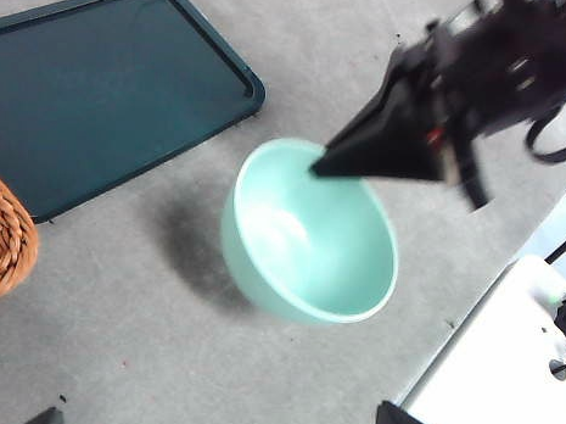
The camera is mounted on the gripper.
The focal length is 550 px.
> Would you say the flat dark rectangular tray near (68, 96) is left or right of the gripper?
I'm going with left.
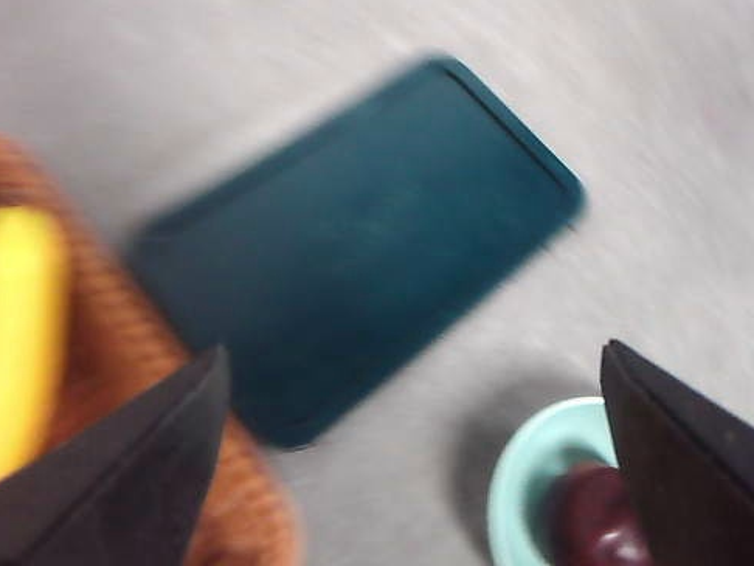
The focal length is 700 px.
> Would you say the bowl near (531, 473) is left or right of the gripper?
I'm going with right.
